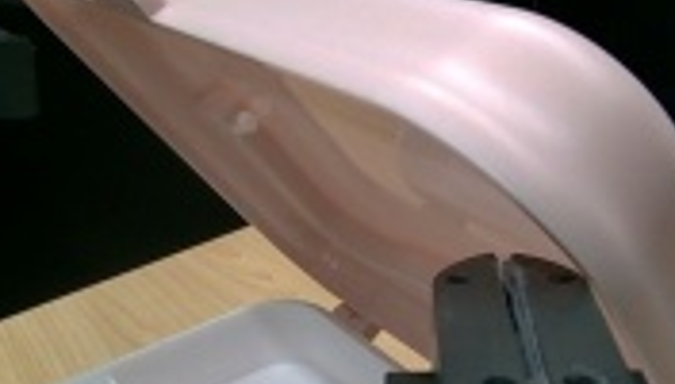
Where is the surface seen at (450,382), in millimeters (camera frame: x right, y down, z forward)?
(11, 18, 78)

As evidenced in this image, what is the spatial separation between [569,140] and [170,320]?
523 mm

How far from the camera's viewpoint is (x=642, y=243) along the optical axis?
3.38 inches

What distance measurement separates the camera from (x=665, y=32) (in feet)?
5.55

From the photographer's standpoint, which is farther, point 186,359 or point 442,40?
point 186,359

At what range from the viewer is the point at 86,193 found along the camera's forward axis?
1084mm

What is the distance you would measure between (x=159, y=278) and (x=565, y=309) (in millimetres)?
575

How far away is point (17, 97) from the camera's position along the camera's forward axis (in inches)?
9.69

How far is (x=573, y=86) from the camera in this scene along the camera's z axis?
0.280 feet

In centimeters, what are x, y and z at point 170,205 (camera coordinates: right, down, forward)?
(-22.0, 2.0, 115.8)

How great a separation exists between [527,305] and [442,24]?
0.107 feet

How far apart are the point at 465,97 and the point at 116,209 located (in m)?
1.07

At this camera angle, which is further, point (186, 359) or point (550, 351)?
point (186, 359)

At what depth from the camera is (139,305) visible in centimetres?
60.8

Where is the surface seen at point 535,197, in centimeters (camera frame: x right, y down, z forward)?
(2.0, 0.1, 8.1)

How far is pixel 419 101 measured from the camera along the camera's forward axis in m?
0.09

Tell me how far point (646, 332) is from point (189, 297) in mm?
538

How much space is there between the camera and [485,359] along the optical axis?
8.2cm

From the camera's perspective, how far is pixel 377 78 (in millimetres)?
89

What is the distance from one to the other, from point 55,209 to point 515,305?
103.5 centimetres
